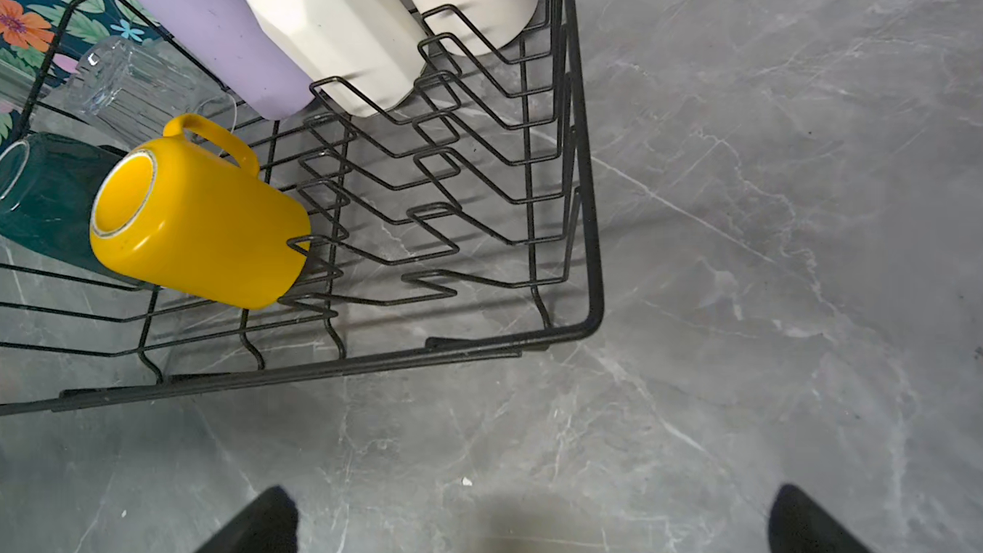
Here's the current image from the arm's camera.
Input: In a straight line, how far is the dish rack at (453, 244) from the fingertips in centimetres? Roughly is fine. Reply in plain English.
Output: Straight-line range from the fingertips to the dish rack: 23 centimeters.
Input: In a straight line, how far is the dark green mug at (46, 175) from the fingertips in centimetres? Roughly is fine. Reply in plain English.
Output: Straight-line range from the fingertips to the dark green mug at (46, 175): 38 centimeters.
Input: In a straight line, how far is the yellow mug at (192, 226) from the fingertips in centimetres? Roughly is fine. Reply in plain English.
Output: Straight-line range from the fingertips to the yellow mug at (192, 226): 26 centimeters.
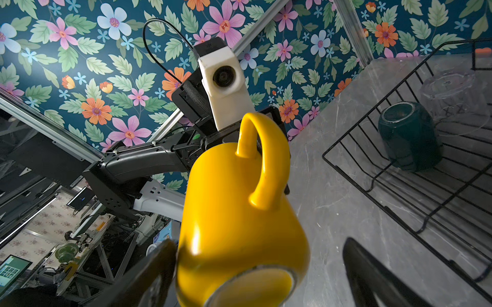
Input: In a straight line, how far is the dark green mug at (405, 125) from the fingertips in centimetres? Roughly is fine. Reply in plain English.
Output: Straight-line range from the fingertips to the dark green mug at (405, 125): 32 centimeters.
Input: In a straight line, how far is the yellow mug at (243, 248) from the fingertips in centimetres? Roughly is fine. Reply in plain English.
Output: Straight-line range from the fingertips to the yellow mug at (243, 248): 2 centimeters.
Input: In a straight line, how far is the dish rack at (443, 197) from the fingertips in centimetres? Roughly is fine. Reply in plain English.
Output: Straight-line range from the fingertips to the dish rack: 39 centimeters.
